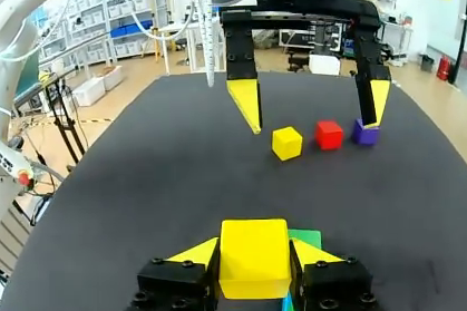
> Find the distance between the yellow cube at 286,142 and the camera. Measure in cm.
About 30.7 centimeters.
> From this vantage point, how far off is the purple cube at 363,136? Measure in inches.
About 13.5 inches.
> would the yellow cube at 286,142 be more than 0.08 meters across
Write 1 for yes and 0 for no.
0
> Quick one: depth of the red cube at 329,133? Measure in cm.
About 32.5 centimeters.
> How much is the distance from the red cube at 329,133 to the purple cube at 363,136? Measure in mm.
About 65 millimeters.
